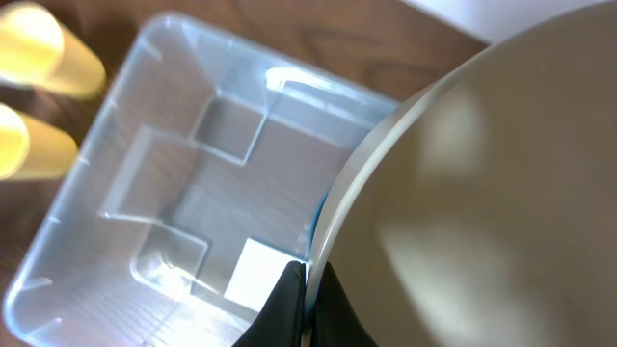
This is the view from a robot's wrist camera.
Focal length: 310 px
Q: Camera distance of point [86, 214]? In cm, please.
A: Approximately 26.2 cm
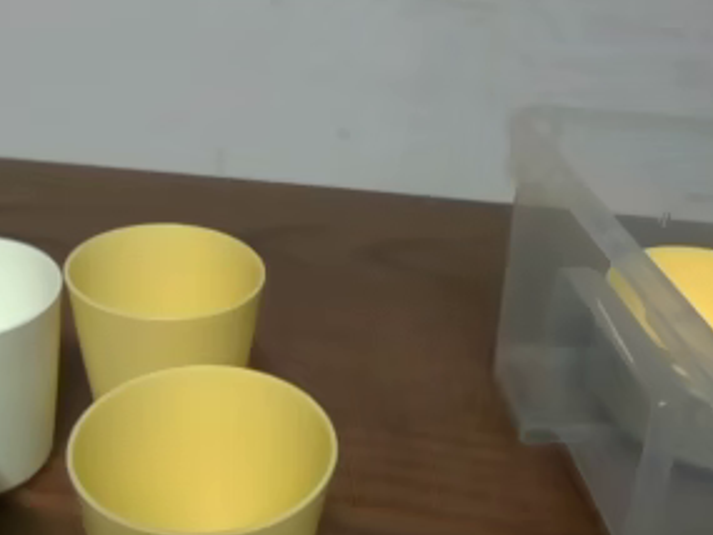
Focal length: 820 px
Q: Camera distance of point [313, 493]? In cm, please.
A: Approximately 22.4 cm
